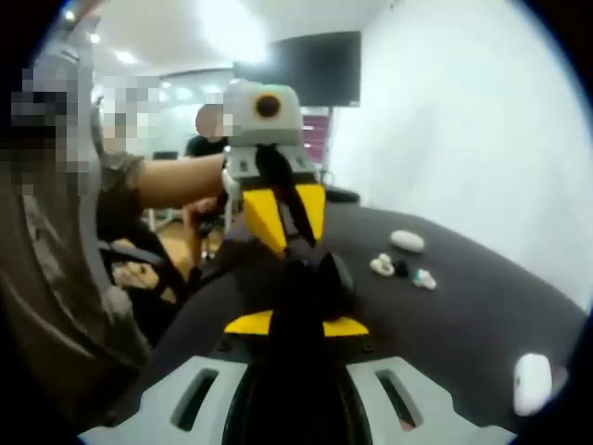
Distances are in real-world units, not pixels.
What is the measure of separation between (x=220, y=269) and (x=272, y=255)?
6.8 cm

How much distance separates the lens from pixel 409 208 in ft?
2.73

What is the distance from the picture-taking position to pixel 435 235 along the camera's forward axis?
1.441 feet

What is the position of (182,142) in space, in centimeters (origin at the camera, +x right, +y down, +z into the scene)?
(-167.1, -118.7, 231.7)

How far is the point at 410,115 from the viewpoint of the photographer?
2.465ft

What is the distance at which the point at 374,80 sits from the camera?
3.380ft

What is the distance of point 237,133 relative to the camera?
16.7cm

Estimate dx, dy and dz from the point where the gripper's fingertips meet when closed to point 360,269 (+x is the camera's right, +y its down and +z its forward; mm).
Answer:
(64, -2, 90)

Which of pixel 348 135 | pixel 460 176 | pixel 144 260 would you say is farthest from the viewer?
pixel 348 135

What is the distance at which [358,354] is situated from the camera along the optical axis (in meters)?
0.06

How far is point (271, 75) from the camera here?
68.8 cm

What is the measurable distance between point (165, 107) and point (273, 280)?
133.42 inches

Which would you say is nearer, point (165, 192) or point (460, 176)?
point (165, 192)

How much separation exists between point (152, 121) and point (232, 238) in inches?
130.03

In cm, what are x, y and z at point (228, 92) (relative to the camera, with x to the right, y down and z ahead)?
(-7.1, -13.6, 16.0)

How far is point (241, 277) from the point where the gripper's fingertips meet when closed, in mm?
77

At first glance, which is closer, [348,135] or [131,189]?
[131,189]

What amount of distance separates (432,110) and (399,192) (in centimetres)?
46.0

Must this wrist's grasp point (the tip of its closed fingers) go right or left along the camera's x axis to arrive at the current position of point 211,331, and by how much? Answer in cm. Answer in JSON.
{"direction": "left", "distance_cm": 6.5}

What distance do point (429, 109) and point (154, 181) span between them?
39.44 inches

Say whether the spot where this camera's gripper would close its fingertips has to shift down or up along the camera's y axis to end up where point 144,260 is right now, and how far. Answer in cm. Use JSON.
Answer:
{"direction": "down", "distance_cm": 3.6}

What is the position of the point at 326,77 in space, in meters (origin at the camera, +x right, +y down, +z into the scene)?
(0.112, -0.553, 0.582)

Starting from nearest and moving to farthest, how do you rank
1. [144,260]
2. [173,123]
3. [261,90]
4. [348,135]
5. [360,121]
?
1. [261,90]
2. [144,260]
3. [360,121]
4. [348,135]
5. [173,123]

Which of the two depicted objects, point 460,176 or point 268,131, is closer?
point 268,131

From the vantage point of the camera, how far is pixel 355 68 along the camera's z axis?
518 millimetres

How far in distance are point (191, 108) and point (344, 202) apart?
261.6cm

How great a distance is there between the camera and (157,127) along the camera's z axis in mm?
2180
